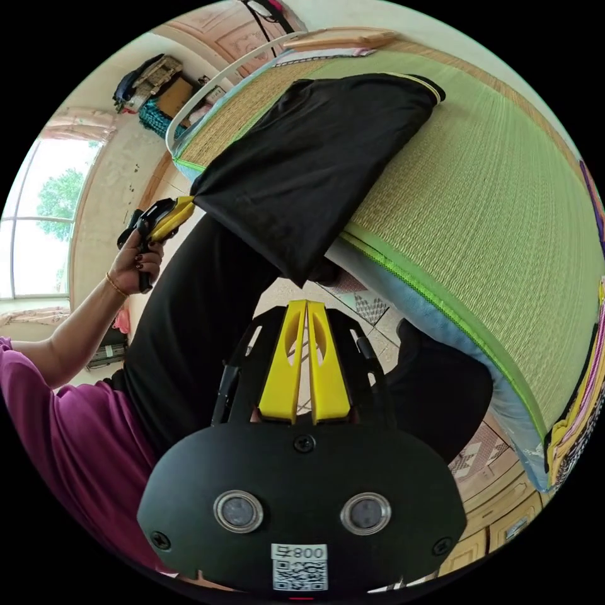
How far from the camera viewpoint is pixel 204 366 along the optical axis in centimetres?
21.8

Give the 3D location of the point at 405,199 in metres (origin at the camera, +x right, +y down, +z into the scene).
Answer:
(0.121, -0.132, 0.174)

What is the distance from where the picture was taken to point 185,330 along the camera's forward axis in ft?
0.703

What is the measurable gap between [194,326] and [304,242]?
186 mm

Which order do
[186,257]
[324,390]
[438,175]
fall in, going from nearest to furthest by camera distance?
[324,390] → [438,175] → [186,257]

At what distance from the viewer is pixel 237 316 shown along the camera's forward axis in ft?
0.854

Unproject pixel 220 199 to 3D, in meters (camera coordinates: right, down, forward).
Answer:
(-0.129, -0.161, 0.218)

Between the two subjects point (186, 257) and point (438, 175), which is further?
point (186, 257)

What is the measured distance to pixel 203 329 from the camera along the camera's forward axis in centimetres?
22.4

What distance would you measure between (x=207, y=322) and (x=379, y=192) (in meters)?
0.286

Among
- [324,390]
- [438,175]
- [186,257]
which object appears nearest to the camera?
[324,390]

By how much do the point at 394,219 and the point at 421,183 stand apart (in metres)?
0.072

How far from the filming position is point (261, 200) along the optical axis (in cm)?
20.7

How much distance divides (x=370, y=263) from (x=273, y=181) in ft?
0.564

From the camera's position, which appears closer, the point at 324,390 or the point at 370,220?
the point at 324,390

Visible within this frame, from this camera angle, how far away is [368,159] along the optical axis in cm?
16.5

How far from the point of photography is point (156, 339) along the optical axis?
0.672 feet

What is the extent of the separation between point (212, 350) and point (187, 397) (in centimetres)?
7.8

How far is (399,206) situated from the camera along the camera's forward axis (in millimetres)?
177

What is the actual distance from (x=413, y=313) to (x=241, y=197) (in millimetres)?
285

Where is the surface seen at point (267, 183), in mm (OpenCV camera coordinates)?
(-55, -173, 208)

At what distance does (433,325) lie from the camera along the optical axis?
19.5 centimetres
